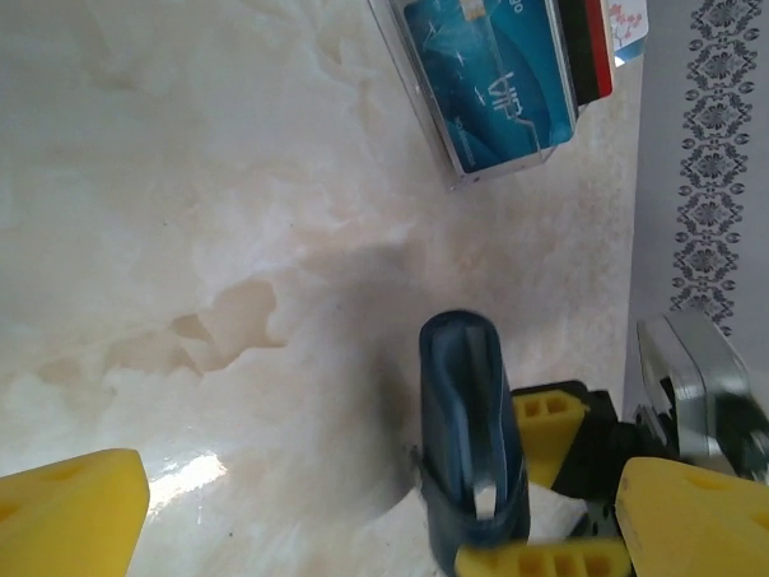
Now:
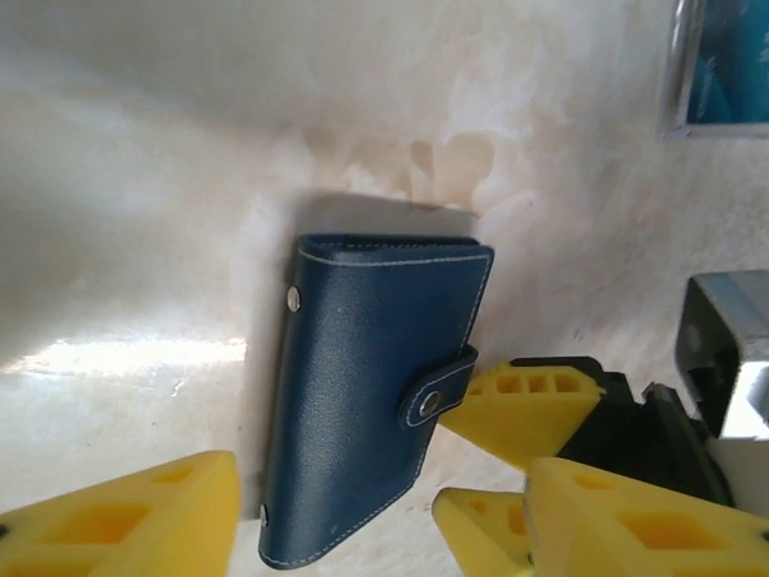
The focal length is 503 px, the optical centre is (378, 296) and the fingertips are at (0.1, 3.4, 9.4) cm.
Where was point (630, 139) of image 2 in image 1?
[419, 206]
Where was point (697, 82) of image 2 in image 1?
[455, 140]
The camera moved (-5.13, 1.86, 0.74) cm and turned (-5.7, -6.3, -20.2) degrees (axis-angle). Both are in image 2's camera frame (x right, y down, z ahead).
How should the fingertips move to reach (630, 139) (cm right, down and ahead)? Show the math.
In image 1: (419, 206)
Lens distortion: small
Without the rotation = (419, 206) rotated by (5.7, 6.3, 20.2) degrees = (515, 183)
Disparity in x = 515 - 630 = -115 px
Pixels from centre = 515 - 378 = 137 px
Depth = (focal length * move right - pixels from centre * move ahead) / disparity = (503 * (-5.13) - 137 * 0.74) / (-115) = (-2580.39 - 101.38) / (-115) = -2681.77 / (-115) = 23.3 cm
Right of the camera = (x - centre x) * depth / focal length = (630 - 378) * 23.3 / 503 = 11.7 cm
Down from the camera = (y - centre y) * depth / focal length = (139 - 296) * 23.3 / 503 = -7.3 cm
From the fingertips = (right, down, depth) - fingertips = (11.7, -7.3, 23.3) - (0.1, 3.4, 9.4) = (11.6, -10.7, 13.9) cm
Between the fingers? no
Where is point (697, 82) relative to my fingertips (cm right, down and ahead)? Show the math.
In image 1: (455, 140)
Lens distortion: small
Without the rotation = (455, 140) rotated by (5.7, 6.3, 20.2) degrees = (577, 128)
Disparity in x = 577 - 697 = -120 px
Pixels from centre = 577 - 378 = 199 px
Depth = (focal length * move right - pixels from centre * move ahead) / disparity = (503 * (-5.13) - 199 * 0.74) / (-120) = (-2580.39 - 147.26) / (-120) = -2727.65 / (-120) = 22.7 cm
Right of the camera: about 14.6 cm
Down from the camera: about -9.8 cm
From the fingertips = (right, down, depth) - fingertips = (14.6, -9.8, 22.7) - (0.1, 3.4, 9.4) = (14.5, -13.2, 13.3) cm
Between the fingers? no
